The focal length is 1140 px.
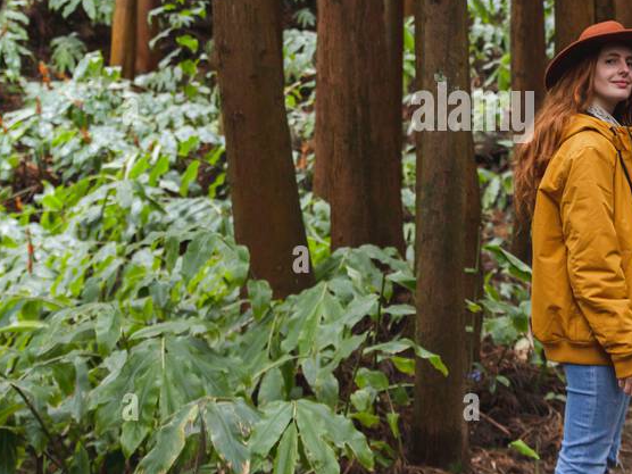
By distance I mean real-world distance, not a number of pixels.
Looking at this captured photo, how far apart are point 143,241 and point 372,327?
235 centimetres

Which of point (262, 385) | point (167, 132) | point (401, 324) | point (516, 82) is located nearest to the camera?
point (262, 385)

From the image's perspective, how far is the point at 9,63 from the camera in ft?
49.7

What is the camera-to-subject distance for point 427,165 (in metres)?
5.11

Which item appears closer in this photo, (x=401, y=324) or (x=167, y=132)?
(x=401, y=324)

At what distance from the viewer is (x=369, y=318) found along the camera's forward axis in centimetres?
591

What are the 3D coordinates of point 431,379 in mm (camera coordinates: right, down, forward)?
(538, 659, 5293)

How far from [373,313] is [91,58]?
379 inches

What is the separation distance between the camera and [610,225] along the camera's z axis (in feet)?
12.7

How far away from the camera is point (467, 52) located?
16.9ft

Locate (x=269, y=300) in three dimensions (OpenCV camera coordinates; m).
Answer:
(-0.22, 0.31, 5.67)

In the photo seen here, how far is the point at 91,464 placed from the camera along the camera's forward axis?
17.7 feet

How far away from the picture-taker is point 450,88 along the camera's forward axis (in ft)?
16.4

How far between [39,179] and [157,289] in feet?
22.7

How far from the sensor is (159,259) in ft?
25.0

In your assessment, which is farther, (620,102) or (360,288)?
(360,288)

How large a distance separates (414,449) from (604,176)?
2.03 m

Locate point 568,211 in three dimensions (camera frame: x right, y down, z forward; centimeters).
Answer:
(88, -9, 390)

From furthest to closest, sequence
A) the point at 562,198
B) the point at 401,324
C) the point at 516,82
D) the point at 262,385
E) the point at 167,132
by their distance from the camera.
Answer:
the point at 167,132 > the point at 516,82 > the point at 401,324 > the point at 262,385 > the point at 562,198

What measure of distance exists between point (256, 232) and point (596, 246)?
2.63 m

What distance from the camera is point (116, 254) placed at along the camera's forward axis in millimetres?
7495

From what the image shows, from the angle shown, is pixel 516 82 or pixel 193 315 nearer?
pixel 193 315

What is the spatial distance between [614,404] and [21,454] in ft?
8.74
